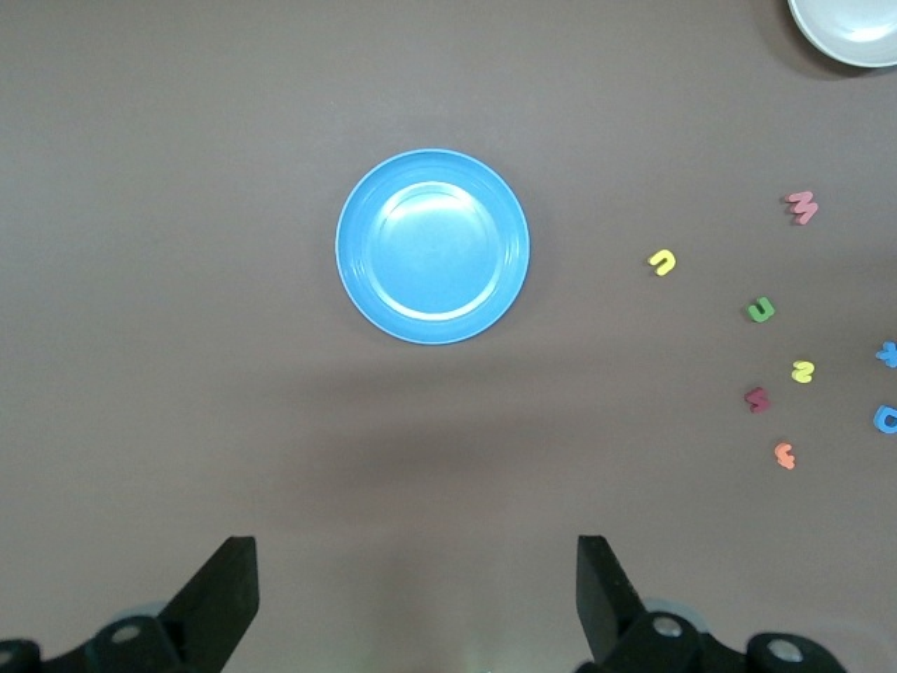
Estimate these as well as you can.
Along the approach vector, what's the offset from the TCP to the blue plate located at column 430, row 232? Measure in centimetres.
About 42.1 centimeters
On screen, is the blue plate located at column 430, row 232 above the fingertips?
Yes
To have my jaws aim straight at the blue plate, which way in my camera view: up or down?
Up
